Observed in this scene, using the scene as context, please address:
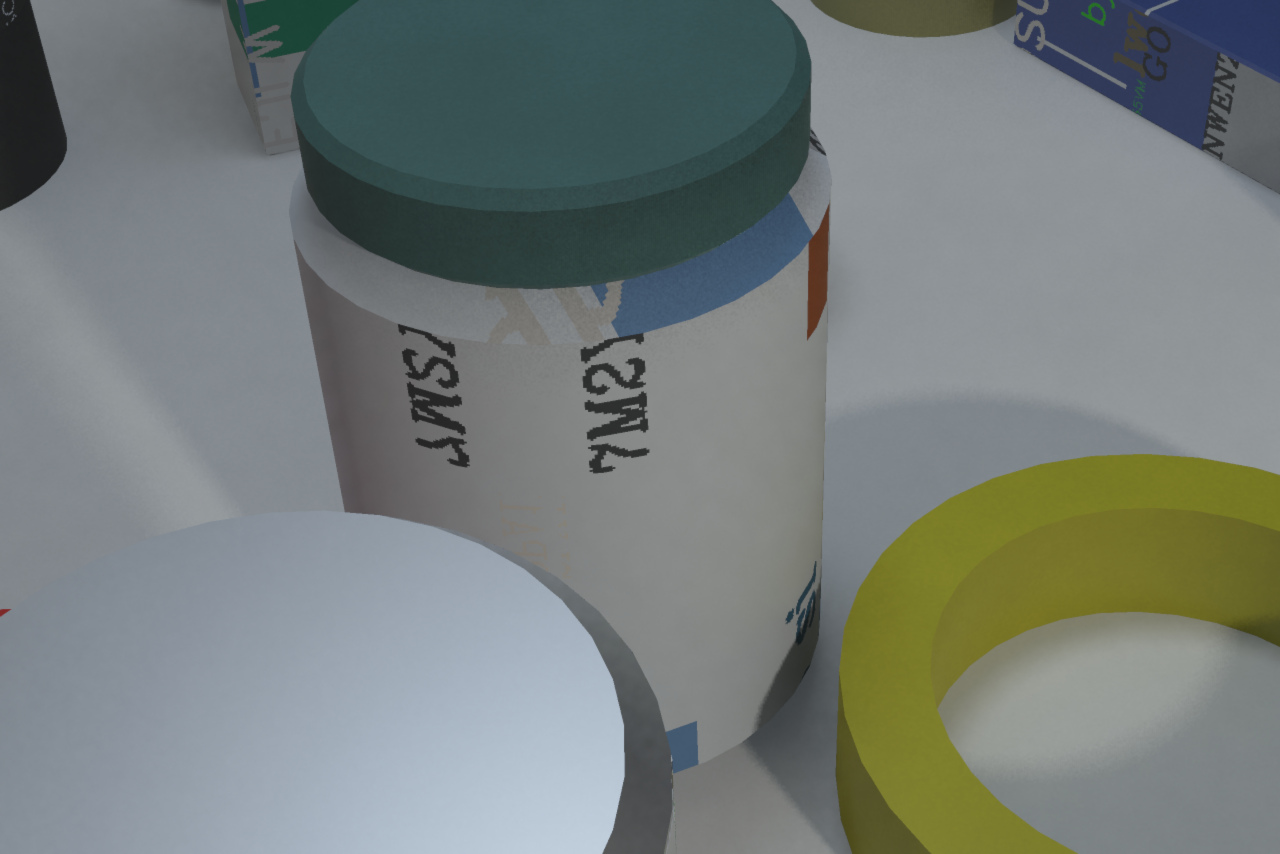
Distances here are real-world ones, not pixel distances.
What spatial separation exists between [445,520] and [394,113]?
57 mm

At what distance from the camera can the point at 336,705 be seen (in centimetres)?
17.3

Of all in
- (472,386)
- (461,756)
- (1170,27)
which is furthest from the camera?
(1170,27)

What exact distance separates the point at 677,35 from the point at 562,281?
4.4 cm

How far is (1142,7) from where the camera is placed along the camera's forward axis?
440mm

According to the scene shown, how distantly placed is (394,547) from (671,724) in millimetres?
112

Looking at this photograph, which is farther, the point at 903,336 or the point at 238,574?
the point at 903,336

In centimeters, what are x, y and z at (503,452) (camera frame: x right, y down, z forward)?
(-1.8, 0.3, 25.6)

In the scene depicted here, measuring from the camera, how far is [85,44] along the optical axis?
50.4cm

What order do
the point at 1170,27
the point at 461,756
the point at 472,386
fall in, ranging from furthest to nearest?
1. the point at 1170,27
2. the point at 472,386
3. the point at 461,756

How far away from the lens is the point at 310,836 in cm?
16.2

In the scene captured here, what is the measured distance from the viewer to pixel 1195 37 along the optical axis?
429 mm

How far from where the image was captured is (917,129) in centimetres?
45.4

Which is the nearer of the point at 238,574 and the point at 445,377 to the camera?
the point at 238,574

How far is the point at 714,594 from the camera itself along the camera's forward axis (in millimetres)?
279

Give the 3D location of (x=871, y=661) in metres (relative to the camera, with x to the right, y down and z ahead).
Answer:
(0.035, 0.035, 0.291)

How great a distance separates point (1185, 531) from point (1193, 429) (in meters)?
0.055

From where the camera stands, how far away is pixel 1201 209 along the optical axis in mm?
424

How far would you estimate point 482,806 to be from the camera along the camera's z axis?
0.537ft

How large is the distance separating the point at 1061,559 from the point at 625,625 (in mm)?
84

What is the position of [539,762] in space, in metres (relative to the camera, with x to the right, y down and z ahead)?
(-0.009, 0.029, 0.167)

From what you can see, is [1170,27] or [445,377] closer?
[445,377]
